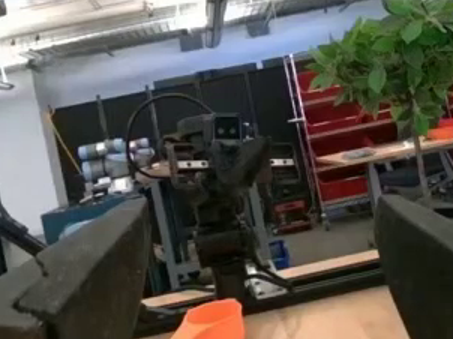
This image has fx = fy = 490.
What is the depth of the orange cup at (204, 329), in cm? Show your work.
Actual span ≈ 9.3 cm
Endpoints: (174, 334), (241, 324)
Apparent span = √((241 - 174)² + (334 - 324)²) = 68 px
Distance from the camera = focal length × actual span / apparent span = 490 × 9.3 / 68 = 67.0 cm
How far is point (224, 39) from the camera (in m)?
5.33
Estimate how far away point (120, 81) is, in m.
5.29
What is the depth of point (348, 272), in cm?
81.2
